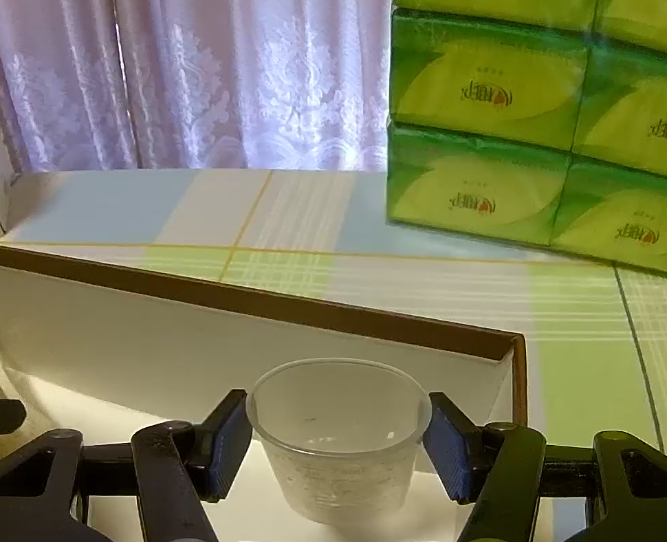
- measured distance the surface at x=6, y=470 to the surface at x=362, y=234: 347 mm
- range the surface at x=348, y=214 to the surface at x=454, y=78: 146 mm
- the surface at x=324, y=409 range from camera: 142 mm
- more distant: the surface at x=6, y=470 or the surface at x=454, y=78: the surface at x=454, y=78
